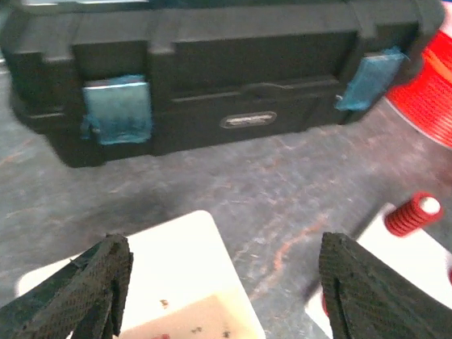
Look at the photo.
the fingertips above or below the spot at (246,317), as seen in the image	above
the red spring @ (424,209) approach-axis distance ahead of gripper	181 millimeters
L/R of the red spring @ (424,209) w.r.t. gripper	right
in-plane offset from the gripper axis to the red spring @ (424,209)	189 millimeters to the right and 107 millimeters down
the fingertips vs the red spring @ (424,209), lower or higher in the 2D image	lower
